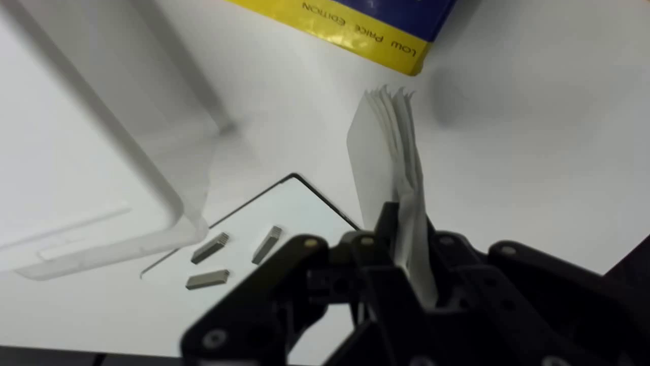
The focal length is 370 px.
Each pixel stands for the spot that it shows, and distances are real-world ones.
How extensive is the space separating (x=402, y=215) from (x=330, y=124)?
0.183m

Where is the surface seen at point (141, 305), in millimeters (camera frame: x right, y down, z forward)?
(-290, 190, 582)

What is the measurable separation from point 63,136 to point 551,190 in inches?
14.65

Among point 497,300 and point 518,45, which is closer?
point 497,300

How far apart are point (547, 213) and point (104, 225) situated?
37.2 centimetres

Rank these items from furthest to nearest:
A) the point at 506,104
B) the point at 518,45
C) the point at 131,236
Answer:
1. the point at 506,104
2. the point at 518,45
3. the point at 131,236

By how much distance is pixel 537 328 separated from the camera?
7.9cm

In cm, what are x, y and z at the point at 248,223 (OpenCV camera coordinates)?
(-8.8, 4.4, 41.3)

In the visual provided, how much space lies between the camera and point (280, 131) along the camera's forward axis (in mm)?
331

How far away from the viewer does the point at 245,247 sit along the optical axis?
0.441m

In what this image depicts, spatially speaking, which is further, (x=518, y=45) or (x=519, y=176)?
(x=519, y=176)

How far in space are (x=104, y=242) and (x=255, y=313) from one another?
20.4 cm

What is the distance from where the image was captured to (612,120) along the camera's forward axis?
11.42 inches

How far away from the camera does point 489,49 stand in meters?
0.266

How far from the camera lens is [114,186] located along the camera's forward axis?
21.2 centimetres

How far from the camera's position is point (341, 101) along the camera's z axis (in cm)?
30.5

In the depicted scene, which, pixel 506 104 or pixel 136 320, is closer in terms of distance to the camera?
pixel 506 104

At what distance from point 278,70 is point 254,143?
0.251ft

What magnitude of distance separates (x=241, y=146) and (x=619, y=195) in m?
0.345

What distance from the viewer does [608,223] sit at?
35.6cm

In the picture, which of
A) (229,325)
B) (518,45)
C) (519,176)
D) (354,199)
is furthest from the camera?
(354,199)

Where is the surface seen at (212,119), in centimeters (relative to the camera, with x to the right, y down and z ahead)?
(-10.2, -5.7, 33.0)

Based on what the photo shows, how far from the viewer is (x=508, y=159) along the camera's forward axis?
324 millimetres
